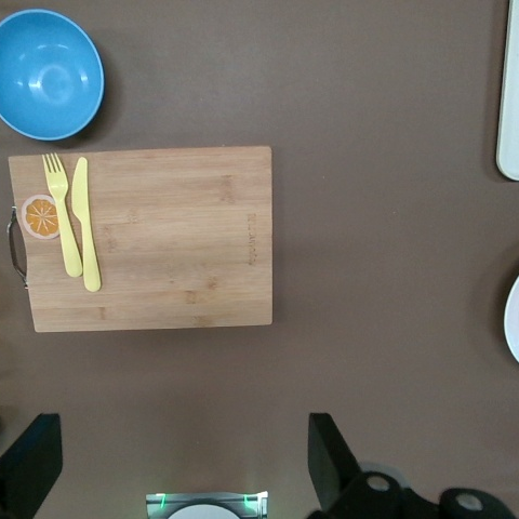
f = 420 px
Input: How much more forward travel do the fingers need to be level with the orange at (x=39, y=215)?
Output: 379 millimetres
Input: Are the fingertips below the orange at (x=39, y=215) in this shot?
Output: yep
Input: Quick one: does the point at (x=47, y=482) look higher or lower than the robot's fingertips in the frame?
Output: lower
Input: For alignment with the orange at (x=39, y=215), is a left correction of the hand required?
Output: yep
